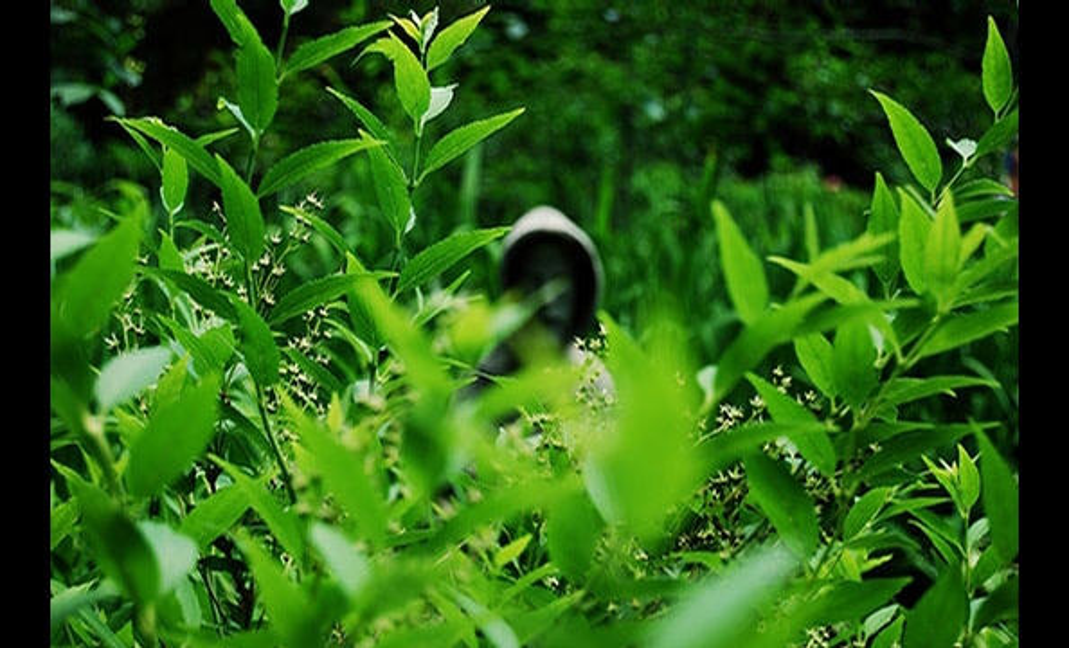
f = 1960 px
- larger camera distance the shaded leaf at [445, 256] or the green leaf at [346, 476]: The shaded leaf.
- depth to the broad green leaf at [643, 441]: 79 centimetres.
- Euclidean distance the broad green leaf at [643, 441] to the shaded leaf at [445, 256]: 52 centimetres.
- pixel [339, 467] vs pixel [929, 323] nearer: Pixel [339, 467].
